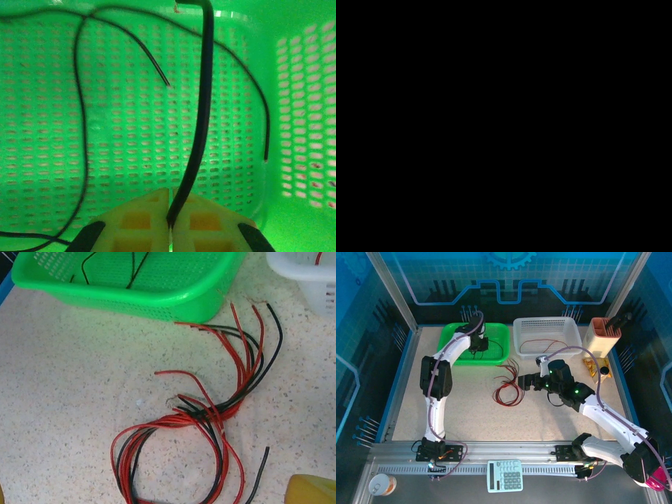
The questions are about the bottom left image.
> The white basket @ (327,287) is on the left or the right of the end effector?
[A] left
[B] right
B
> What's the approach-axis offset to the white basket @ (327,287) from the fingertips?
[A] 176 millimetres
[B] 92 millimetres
A
